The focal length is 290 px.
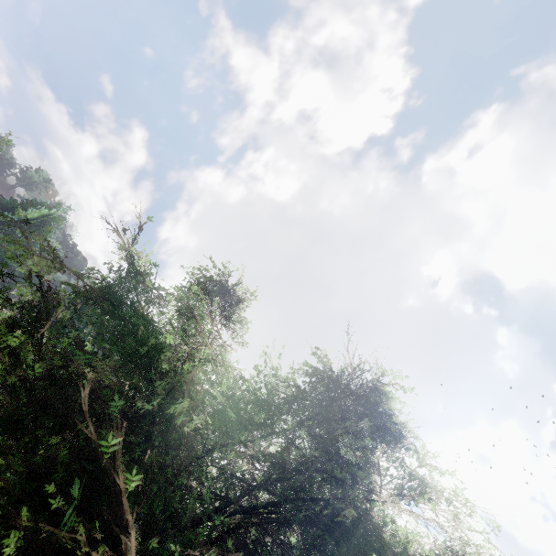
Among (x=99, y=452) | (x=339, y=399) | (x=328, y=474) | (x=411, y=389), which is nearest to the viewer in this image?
(x=99, y=452)

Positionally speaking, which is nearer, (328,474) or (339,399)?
(328,474)

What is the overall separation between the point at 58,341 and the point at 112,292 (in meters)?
1.08

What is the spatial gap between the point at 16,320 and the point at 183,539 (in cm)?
251

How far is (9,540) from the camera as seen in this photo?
790 mm

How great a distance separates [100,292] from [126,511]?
277 cm

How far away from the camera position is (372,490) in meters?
2.54

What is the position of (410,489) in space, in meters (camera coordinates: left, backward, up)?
(-1.07, -2.37, -1.70)

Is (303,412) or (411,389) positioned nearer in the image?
(411,389)

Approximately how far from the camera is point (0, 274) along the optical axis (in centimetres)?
279

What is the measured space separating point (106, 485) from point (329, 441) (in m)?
2.30

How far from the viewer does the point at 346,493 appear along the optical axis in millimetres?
2393

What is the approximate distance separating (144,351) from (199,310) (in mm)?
877

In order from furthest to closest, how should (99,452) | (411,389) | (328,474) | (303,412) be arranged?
(303,412) → (411,389) → (328,474) → (99,452)

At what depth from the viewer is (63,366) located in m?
2.00

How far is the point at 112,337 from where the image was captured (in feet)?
10.4

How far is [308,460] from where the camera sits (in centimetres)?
289

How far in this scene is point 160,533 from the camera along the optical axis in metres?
1.42

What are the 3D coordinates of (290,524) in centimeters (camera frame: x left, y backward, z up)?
(-14, -319, -265)

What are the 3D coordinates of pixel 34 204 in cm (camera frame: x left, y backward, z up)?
(2287, -2759, 684)

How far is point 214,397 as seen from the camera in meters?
3.77

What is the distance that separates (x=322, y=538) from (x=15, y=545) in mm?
2967

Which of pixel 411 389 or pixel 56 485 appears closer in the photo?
pixel 56 485
